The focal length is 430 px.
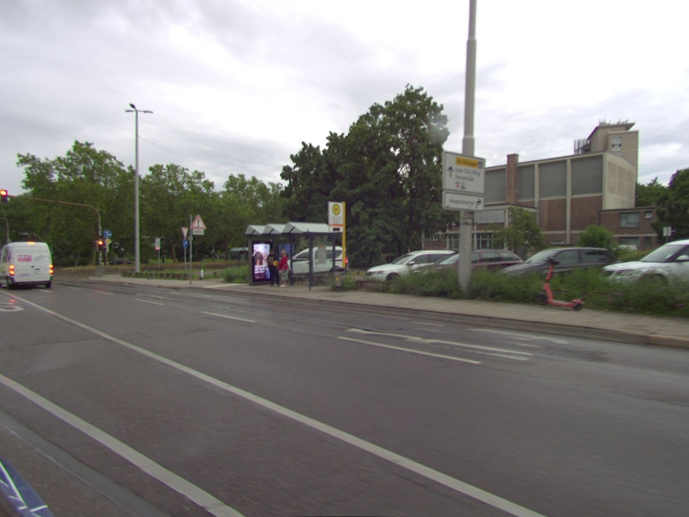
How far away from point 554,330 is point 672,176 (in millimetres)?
87335

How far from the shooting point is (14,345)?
8196mm

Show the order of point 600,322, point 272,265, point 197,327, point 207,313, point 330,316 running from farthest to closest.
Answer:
point 272,265 → point 207,313 → point 330,316 → point 197,327 → point 600,322

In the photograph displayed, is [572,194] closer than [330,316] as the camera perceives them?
No

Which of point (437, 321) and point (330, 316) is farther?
point (330, 316)

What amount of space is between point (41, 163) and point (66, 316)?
161ft

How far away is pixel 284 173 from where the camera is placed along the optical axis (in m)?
48.8

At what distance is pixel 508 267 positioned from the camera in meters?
12.5

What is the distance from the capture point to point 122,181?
2060 inches

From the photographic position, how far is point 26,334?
30.5 ft

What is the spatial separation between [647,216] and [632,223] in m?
2.08

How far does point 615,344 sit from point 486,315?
8.99 ft

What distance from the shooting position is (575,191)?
67043mm

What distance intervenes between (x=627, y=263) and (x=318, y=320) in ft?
27.8

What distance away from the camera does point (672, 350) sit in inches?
285

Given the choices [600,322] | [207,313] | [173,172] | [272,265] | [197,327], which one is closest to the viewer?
[600,322]

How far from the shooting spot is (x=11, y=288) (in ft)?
78.3

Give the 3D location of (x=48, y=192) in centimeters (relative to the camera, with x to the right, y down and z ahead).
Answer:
(-3475, -757, 5054)

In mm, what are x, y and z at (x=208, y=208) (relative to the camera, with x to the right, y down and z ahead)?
(-20018, -7182, 63130)

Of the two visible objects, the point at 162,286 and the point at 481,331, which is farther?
the point at 162,286

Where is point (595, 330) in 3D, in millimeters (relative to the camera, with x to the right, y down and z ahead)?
(4722, 1320, 8092)

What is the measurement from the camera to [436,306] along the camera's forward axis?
11.6 meters

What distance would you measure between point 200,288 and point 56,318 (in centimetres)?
1009
